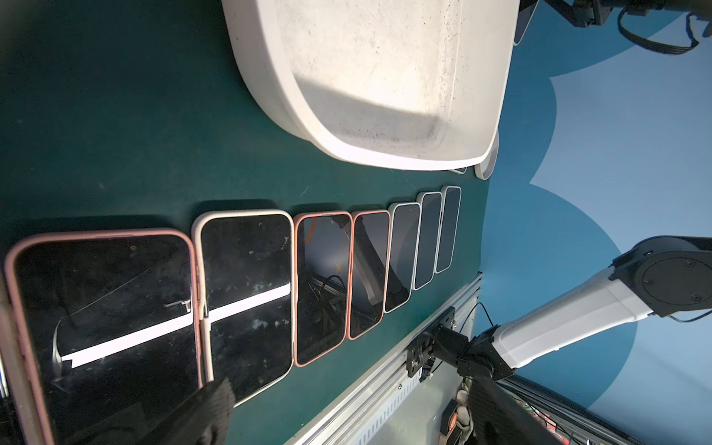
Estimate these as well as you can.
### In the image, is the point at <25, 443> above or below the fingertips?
below

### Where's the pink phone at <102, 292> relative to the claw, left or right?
left

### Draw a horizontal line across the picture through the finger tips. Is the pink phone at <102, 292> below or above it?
above

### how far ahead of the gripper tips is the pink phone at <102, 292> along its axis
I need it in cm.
4.7

